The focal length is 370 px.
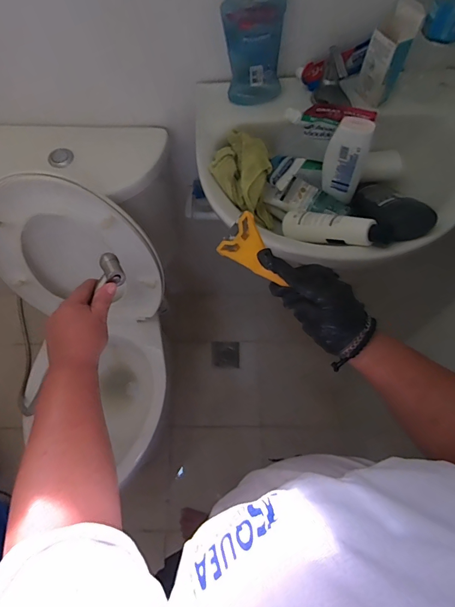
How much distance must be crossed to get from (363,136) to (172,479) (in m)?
1.091

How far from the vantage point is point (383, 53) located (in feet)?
1.903

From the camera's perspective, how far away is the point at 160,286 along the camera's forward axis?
0.864 meters

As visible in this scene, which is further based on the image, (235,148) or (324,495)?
(235,148)

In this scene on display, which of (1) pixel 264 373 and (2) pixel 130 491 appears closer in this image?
(2) pixel 130 491

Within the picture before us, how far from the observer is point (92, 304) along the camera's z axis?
0.431m

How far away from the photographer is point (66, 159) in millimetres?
723

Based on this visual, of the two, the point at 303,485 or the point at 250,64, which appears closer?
the point at 303,485

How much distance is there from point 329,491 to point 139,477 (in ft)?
3.095

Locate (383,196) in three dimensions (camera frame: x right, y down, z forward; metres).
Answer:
(0.247, -0.170, 0.588)

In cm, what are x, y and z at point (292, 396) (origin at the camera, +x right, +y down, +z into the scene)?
(22.9, 32.7, 131.0)

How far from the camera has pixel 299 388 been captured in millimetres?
1298

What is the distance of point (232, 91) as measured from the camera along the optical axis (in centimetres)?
66.1

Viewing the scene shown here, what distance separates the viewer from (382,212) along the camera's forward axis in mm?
560

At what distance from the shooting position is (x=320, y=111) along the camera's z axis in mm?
558

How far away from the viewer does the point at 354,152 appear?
1.868ft

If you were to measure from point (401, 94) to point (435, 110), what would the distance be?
0.070 meters

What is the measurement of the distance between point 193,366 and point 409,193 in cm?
97.7

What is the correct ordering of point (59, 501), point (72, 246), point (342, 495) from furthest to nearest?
point (72, 246), point (59, 501), point (342, 495)

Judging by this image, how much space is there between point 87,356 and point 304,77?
24.10 inches

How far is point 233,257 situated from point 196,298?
2.912ft

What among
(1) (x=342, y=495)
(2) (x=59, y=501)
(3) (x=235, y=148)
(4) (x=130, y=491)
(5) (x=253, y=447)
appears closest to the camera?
(1) (x=342, y=495)

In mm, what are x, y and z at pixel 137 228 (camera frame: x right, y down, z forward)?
(-175, -145, 719)
